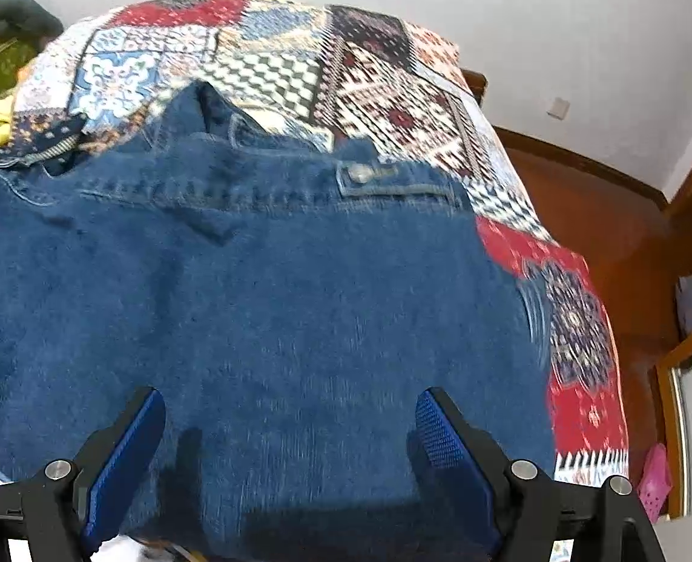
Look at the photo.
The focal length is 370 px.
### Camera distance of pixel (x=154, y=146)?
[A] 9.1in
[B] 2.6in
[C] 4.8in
[A] 9.1in

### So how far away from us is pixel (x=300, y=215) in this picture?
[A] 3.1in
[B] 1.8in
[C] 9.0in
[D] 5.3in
[C] 9.0in

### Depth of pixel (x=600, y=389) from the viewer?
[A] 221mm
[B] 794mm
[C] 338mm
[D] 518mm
[A] 221mm

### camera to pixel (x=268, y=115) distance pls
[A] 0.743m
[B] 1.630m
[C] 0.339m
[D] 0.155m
[C] 0.339m

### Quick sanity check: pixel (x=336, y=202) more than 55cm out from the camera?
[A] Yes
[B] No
[B] No

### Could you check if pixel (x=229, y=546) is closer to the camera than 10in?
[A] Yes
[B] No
[A] Yes

